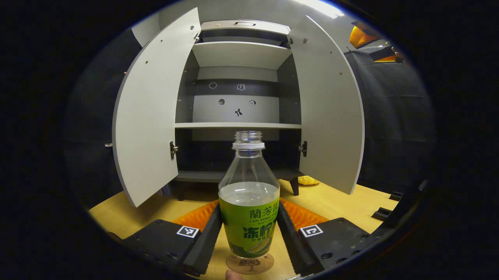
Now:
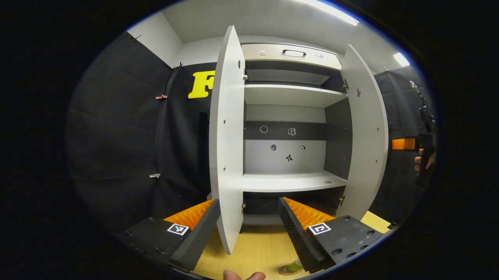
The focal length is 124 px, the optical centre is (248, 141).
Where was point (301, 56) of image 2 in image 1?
[251, 25]
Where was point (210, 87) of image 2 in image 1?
hidden
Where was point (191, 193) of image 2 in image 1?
hidden
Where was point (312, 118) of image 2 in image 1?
[263, 77]
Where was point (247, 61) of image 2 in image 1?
[203, 30]
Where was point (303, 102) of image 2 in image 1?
[253, 62]
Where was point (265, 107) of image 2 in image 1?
[217, 68]
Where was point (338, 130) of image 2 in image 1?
[289, 81]
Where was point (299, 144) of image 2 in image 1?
[248, 99]
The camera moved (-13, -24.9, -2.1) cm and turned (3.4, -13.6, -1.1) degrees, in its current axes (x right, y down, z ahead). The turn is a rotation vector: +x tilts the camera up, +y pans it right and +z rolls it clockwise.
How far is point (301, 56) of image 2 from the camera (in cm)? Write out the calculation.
Match in image 1: (251, 25)
Lens distortion: too large to triangulate
Depth ≈ 43.0 cm
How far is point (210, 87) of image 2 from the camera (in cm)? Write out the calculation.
Match in image 1: hidden, so can't triangulate
Depth ≈ 93.7 cm
